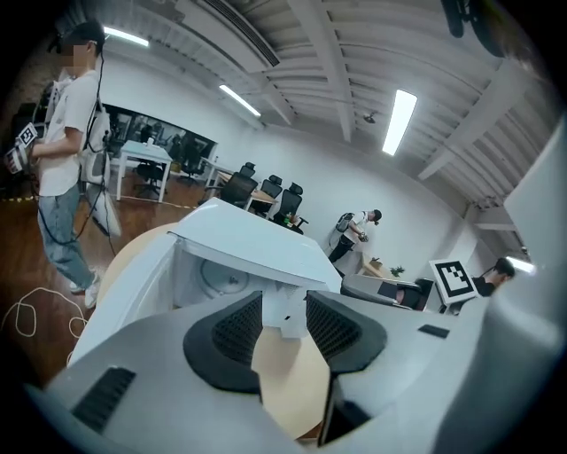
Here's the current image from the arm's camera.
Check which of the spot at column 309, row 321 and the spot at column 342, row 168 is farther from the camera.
the spot at column 342, row 168
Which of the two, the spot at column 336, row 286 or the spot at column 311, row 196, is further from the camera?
the spot at column 311, row 196
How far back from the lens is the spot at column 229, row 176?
~2.58 m
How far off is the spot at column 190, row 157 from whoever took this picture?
~2.94 m
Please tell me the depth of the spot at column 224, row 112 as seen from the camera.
~3.07 m
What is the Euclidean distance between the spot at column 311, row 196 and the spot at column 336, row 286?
~2.81 m
